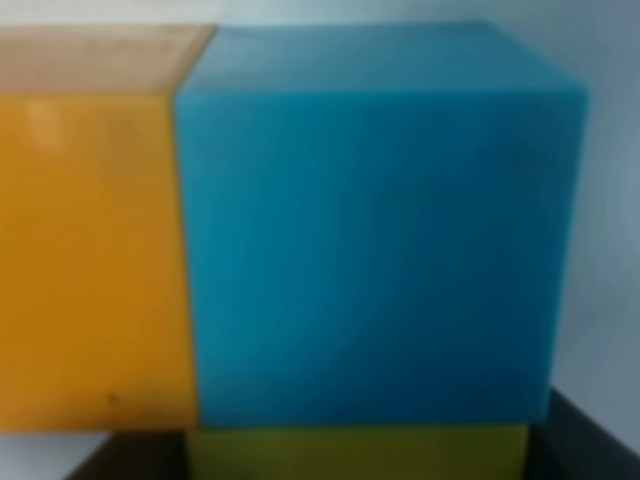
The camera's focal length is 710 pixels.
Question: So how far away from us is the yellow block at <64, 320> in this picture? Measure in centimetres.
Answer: 8.1 centimetres

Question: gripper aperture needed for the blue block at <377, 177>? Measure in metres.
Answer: 0.042 metres

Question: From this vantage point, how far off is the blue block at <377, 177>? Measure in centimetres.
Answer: 7.5 centimetres

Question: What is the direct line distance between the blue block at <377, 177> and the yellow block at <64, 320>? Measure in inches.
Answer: 1.5 inches

